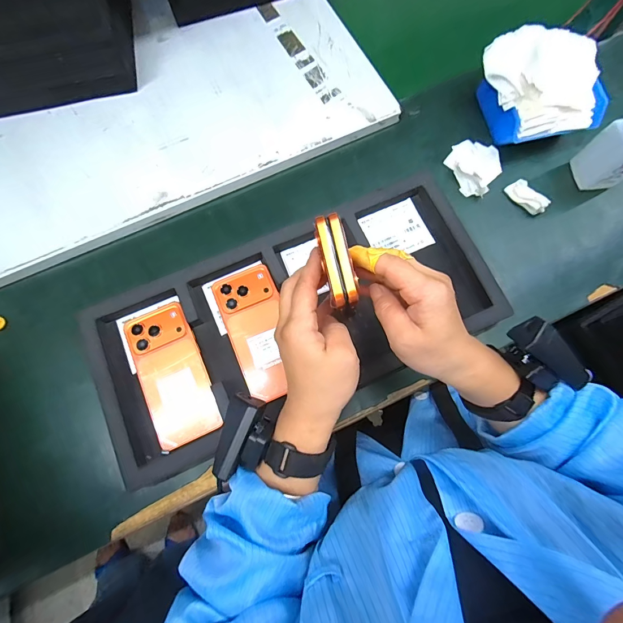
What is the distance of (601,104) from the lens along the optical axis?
442mm

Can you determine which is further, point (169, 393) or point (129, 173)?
point (129, 173)

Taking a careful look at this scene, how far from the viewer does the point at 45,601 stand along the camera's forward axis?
94.8 centimetres

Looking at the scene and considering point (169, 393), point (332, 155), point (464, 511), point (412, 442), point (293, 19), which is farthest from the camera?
point (293, 19)

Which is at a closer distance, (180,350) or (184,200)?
(180,350)

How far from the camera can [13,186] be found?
0.468 metres

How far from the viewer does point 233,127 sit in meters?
0.486

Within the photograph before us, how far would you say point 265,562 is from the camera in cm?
25.4

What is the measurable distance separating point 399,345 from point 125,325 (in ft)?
1.092

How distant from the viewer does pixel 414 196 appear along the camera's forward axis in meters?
0.466

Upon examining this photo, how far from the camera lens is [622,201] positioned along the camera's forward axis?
19.13 inches

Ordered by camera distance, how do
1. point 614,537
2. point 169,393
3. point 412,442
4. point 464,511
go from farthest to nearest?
point 412,442
point 169,393
point 464,511
point 614,537

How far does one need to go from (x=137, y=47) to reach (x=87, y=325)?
1.510 feet

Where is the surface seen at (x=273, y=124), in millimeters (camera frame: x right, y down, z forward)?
(-54, -271, 488)

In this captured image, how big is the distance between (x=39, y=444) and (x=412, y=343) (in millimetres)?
450

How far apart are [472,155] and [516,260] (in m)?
0.163

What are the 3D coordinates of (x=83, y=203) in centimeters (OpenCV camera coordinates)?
(-30.9, -14.6, 45.8)

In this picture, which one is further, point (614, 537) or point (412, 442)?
point (412, 442)

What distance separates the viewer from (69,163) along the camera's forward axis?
47.7cm

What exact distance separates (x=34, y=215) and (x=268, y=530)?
0.493m

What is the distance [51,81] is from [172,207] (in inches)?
9.32

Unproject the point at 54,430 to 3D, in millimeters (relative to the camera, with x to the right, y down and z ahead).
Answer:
(-310, 143, 406)

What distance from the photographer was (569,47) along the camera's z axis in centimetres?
43.6
